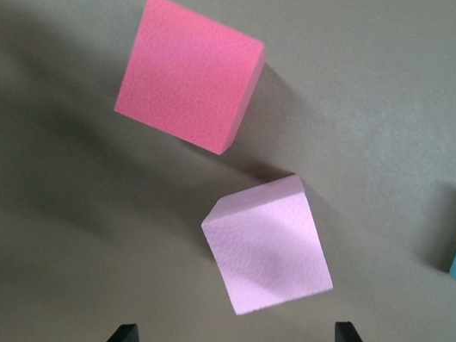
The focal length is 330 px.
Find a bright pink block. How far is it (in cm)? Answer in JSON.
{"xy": [194, 69], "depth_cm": 16.1}
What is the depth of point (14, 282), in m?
0.262
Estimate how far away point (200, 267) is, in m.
0.252
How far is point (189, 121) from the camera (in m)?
0.167
